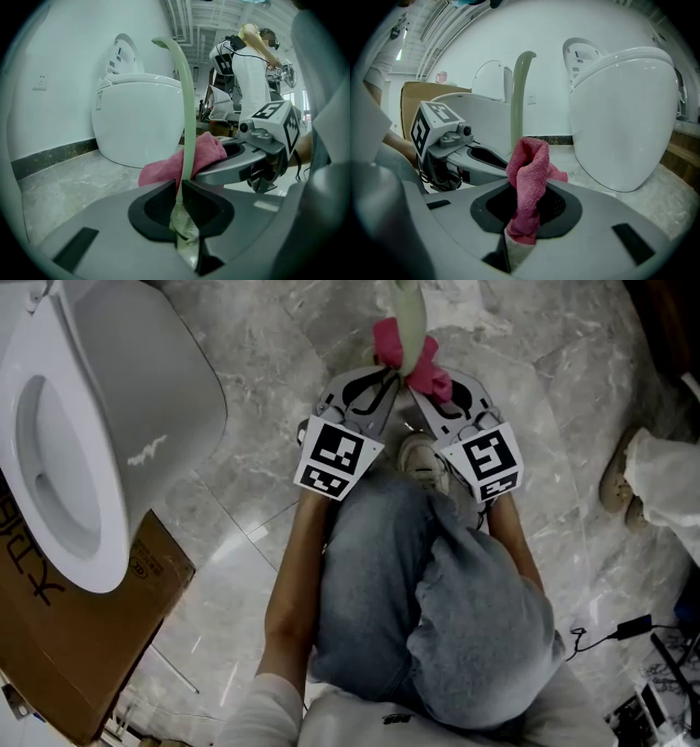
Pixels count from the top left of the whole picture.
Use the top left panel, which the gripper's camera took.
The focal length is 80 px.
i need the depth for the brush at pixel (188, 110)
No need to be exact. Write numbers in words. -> Ten centimetres.
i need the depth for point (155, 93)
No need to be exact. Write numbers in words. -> Thirty centimetres.
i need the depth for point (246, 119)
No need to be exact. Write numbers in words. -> Thirteen centimetres.
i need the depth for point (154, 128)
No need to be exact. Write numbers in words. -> Thirty-five centimetres.
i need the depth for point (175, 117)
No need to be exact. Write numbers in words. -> Thirty-eight centimetres.
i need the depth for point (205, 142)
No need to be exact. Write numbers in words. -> Twelve centimetres.
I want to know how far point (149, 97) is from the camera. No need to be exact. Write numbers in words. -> Thirty centimetres.
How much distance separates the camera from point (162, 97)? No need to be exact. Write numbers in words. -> Thirty-two centimetres.
